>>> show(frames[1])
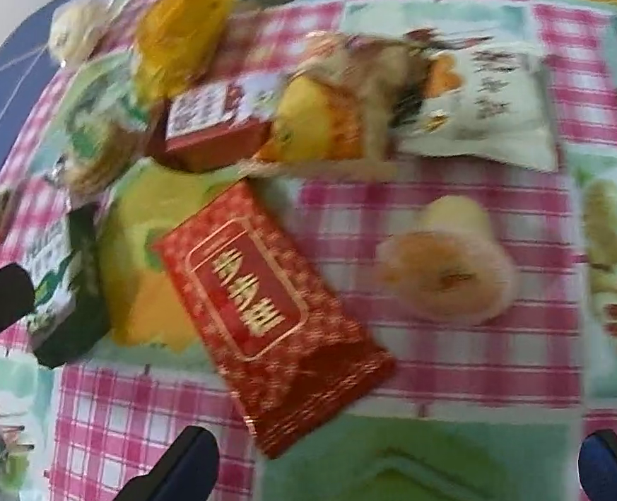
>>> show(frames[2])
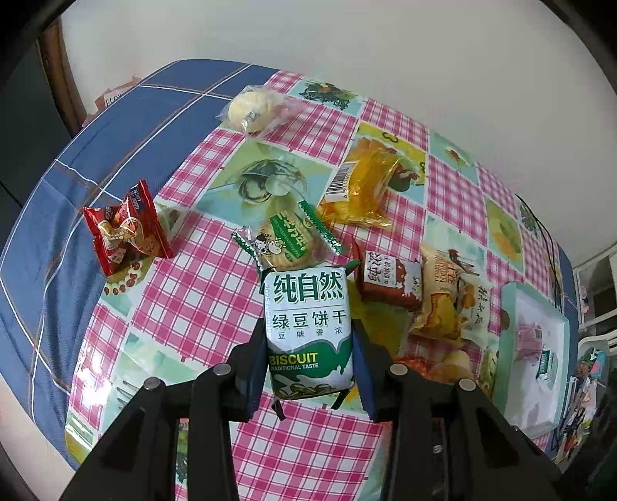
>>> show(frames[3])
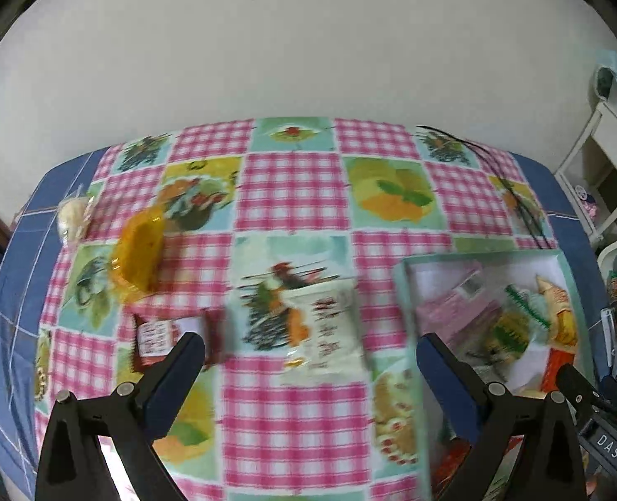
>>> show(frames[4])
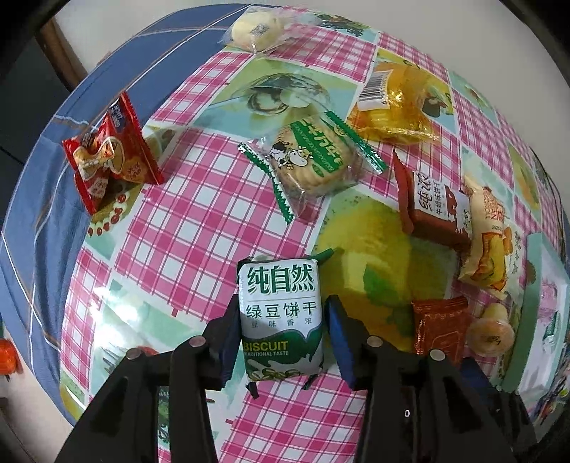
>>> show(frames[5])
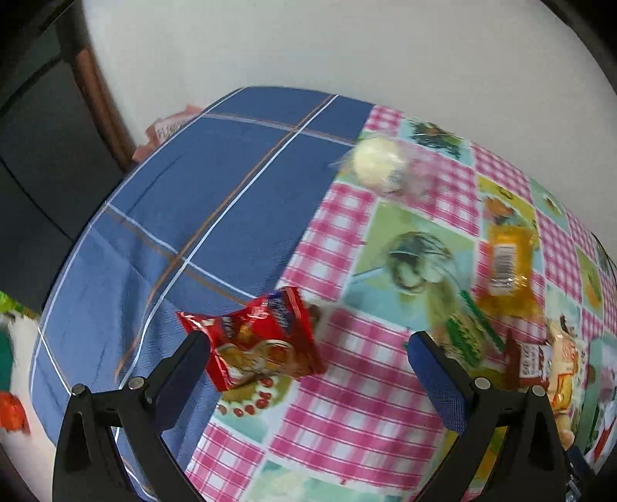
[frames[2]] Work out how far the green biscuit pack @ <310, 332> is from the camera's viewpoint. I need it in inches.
3.9
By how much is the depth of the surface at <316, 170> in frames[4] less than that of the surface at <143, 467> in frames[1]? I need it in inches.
1.8
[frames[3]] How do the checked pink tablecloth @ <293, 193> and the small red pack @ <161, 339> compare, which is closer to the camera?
small red pack
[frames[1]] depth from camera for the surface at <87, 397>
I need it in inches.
7.4
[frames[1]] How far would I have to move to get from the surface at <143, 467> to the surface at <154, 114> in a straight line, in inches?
7.0
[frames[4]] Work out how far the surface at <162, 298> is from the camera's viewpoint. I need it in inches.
4.8
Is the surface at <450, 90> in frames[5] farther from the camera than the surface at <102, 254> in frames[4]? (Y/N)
Y.
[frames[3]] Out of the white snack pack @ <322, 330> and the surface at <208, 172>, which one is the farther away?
surface at <208, 172>
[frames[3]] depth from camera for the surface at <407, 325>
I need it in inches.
7.6
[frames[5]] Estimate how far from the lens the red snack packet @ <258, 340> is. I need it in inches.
4.9
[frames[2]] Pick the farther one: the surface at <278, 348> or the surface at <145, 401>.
surface at <278, 348>
